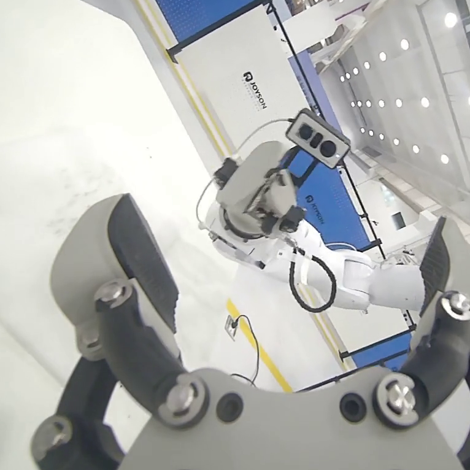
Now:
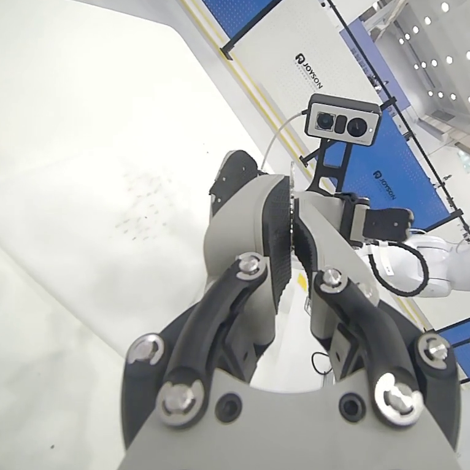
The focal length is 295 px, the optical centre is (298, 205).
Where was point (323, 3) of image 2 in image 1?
[275, 28]
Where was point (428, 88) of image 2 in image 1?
[361, 125]
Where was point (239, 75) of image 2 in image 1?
[182, 79]
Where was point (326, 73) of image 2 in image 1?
[271, 95]
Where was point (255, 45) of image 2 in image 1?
[204, 54]
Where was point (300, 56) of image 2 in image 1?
[248, 74]
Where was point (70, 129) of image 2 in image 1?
[7, 113]
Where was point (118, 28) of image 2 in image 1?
[70, 14]
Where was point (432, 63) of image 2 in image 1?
[367, 103]
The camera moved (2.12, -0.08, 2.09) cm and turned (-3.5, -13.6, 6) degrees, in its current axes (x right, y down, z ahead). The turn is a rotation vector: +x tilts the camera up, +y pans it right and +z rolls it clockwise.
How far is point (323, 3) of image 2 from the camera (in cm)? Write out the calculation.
In image 1: (275, 28)
Lens distortion: too large to triangulate
Depth by eye ≈ 276.4 cm
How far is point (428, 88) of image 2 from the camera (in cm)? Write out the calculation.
In image 1: (361, 125)
Lens distortion: small
Corrected for the turn = (361, 125) rotated by (3.5, 13.6, -6) degrees = (431, 87)
Shift in x = 431 − 428 = 3 px, too small to triangulate
Depth by eye ≈ 665.1 cm
